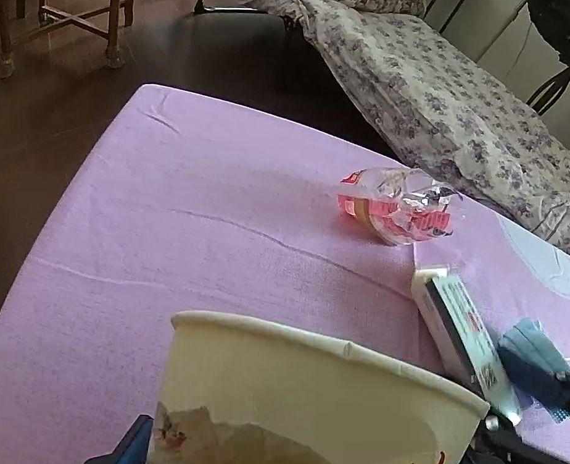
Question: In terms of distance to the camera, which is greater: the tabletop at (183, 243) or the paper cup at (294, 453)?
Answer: tabletop

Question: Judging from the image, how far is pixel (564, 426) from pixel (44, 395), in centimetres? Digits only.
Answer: 33.8

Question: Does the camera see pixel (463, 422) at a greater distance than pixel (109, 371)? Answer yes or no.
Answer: no

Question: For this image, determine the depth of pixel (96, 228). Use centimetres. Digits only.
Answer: 18.9

